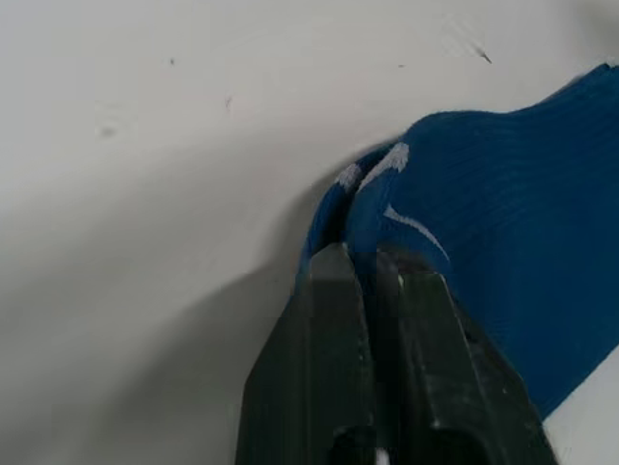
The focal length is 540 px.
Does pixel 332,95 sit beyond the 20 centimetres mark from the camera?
No.

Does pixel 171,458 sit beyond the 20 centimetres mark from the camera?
No.

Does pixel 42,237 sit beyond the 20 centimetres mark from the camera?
No.

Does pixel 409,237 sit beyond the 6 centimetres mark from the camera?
Yes.

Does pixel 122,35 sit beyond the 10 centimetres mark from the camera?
Yes.

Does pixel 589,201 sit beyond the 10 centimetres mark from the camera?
Yes.

